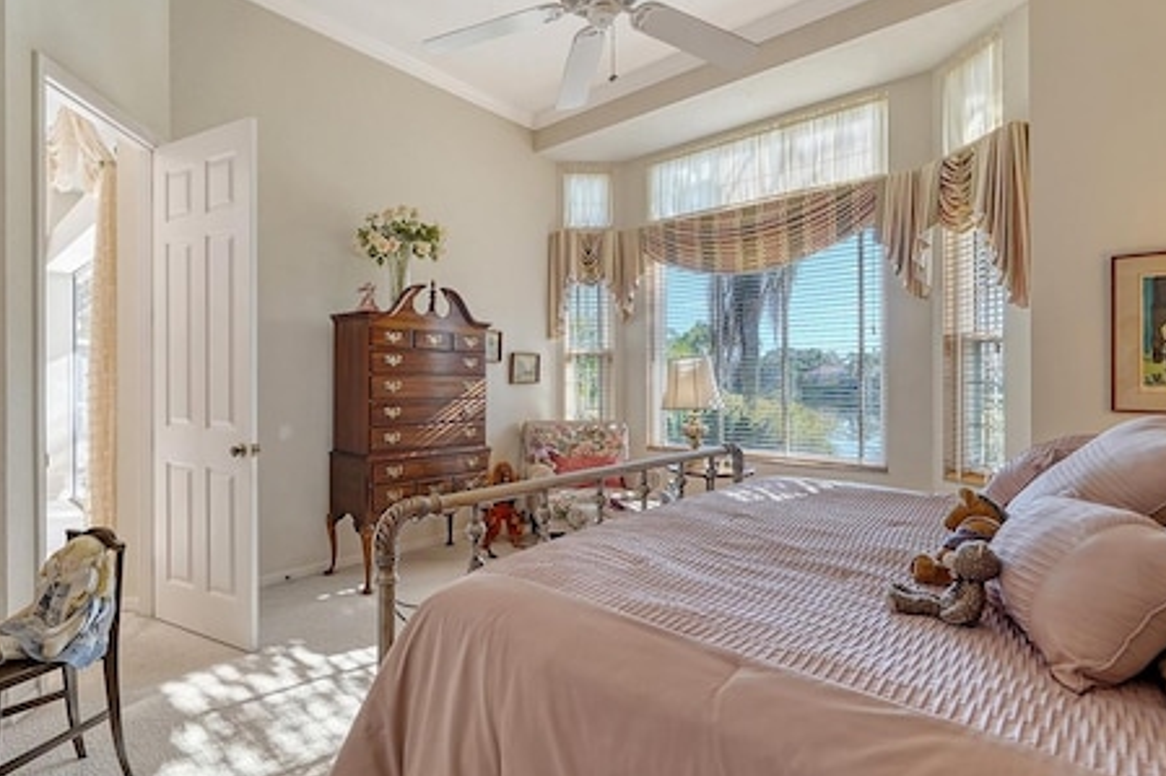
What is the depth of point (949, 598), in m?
1.257
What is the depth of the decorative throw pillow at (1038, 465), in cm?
190.2
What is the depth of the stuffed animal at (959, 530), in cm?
146.8
